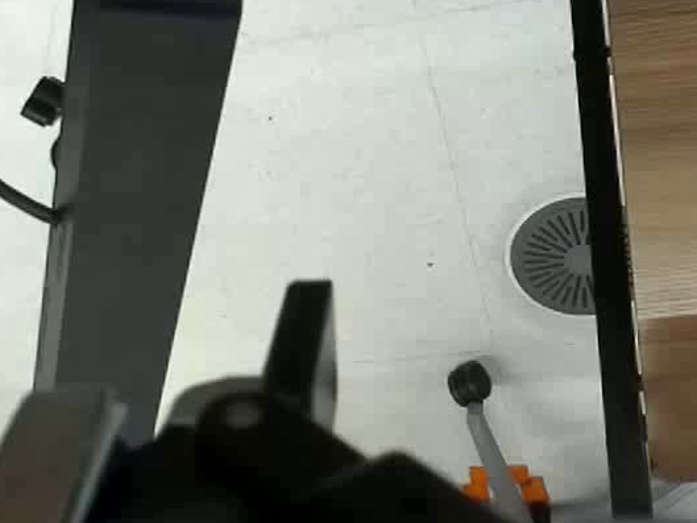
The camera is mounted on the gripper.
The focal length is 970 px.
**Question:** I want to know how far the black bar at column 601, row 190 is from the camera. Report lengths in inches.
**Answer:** 26.4 in

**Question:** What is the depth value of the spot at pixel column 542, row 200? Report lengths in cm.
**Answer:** 151.8 cm

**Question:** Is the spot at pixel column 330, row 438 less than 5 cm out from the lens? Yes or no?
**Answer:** no

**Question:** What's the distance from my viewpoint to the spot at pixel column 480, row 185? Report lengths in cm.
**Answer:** 152.5 cm

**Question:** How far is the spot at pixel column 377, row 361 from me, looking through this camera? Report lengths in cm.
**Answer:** 179.8 cm

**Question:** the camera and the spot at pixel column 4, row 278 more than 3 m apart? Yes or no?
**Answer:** no

